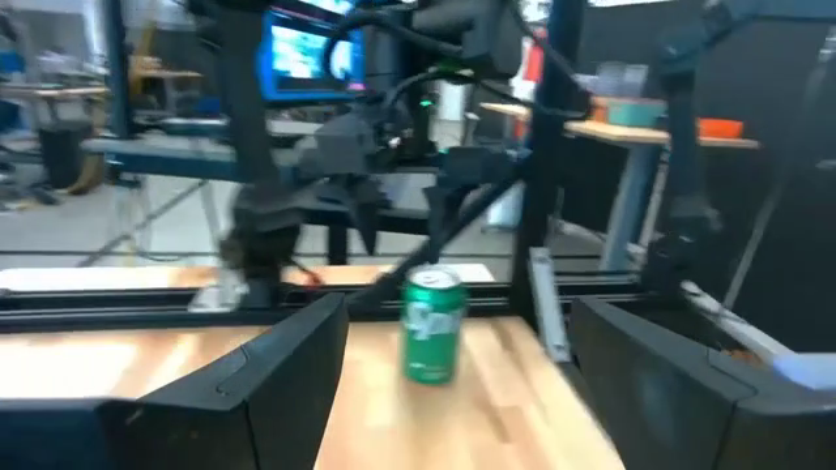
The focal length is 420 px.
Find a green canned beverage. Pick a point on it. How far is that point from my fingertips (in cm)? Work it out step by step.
Where the fingertips would meet: at (461, 313), depth ≈ 11.0 cm
Green canned beverage: at (434, 293), depth ≈ 41.8 cm
Forward = object depth − fingertip depth = 41.8 − 11.0 = 30.8 cm
Right of the fingertips ≈ 0.2 cm
Down from the fingertips ≈ 3.4 cm
Straight-line distance = √(forward² + right² + down²) = √(30.8² + 0.2² + 3.4²) = 31.0 cm
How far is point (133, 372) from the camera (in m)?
0.449
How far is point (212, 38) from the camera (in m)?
0.445
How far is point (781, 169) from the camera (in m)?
1.886
